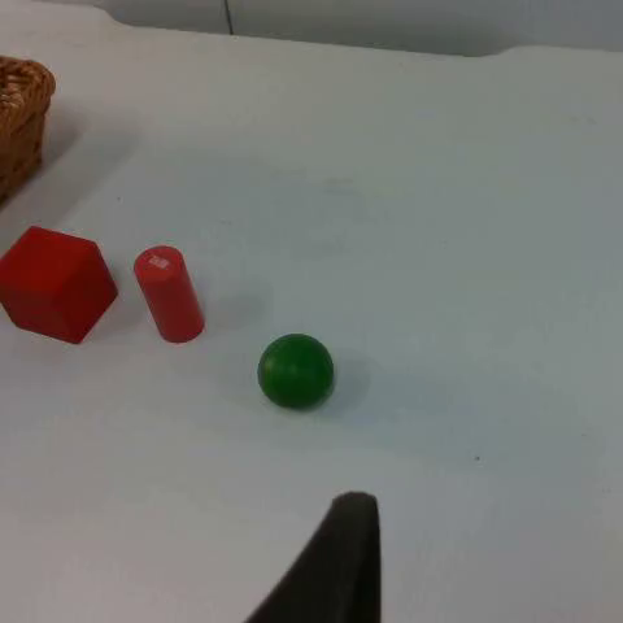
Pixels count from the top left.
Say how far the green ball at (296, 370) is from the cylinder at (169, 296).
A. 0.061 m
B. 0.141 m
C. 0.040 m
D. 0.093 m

D

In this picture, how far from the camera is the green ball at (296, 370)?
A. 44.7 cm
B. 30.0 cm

A

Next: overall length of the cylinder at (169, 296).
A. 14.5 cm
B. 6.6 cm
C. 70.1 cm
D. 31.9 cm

B

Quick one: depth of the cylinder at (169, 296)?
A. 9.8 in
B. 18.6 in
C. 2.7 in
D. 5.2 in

B

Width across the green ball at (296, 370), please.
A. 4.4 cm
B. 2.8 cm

A

